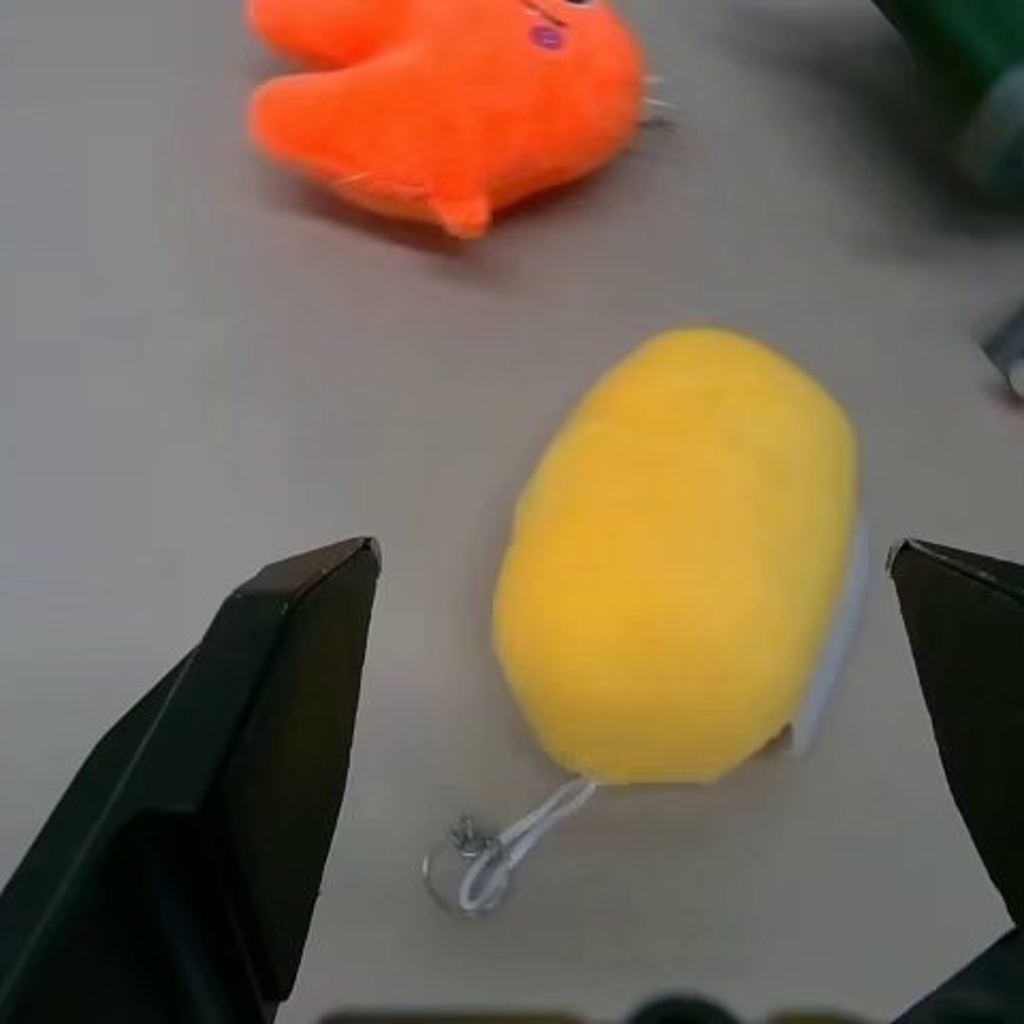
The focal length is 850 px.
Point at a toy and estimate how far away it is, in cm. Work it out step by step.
Pixel: (440, 112)
Endpoints: (250, 119), (638, 119)
Apparent size = 638 - 250 = 388 px
Real size: about 10.0 cm
Distance = focal length * real size / apparent size = 850 * 10.0 / 388 = 21.9 cm
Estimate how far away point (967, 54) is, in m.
0.232
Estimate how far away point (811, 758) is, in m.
0.189
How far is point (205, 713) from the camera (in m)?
0.065
